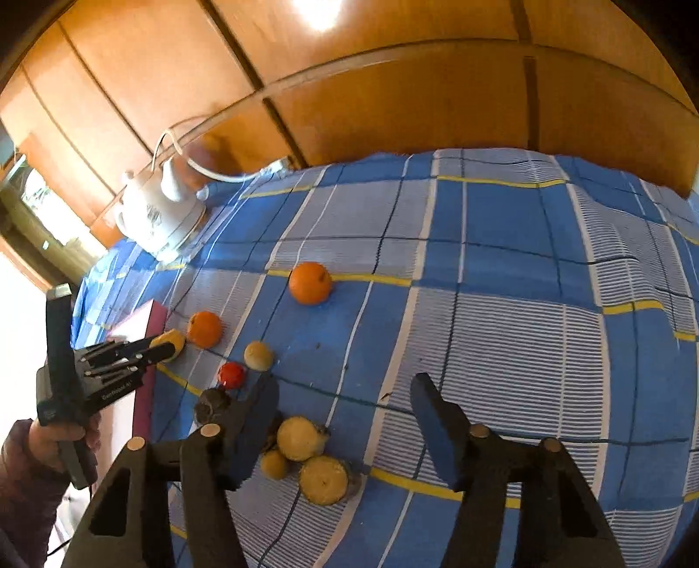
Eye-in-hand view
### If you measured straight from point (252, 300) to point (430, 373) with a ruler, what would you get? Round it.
It comes to 8 inches.

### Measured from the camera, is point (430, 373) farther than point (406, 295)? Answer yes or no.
No.

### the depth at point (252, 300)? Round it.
Close to 11 inches.

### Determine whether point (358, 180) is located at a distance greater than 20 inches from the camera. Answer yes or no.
No.

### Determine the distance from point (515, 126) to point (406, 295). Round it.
It's about 12 inches.

